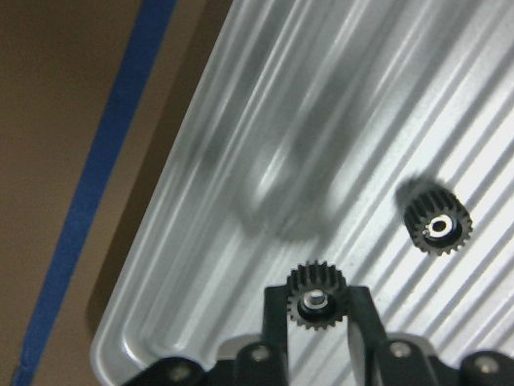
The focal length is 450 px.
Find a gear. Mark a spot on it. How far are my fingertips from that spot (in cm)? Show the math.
Where the fingertips would meet: at (316, 315), depth: about 16.0 cm
Gear: at (316, 286), depth: about 14.9 cm
Forward = object depth - fingertip depth = 14.9 - 16.0 = -1.1 cm
Right of the fingertips: about -0.1 cm
Down from the fingertips: about -1.4 cm
Straight-line distance = sqrt(forward^2 + right^2 + down^2) = sqrt((-1.1)^2 + (-0.1)^2 + (-1.4)^2) = 1.8 cm
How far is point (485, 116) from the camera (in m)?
0.152
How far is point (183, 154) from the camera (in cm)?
16.0
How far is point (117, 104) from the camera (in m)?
0.155
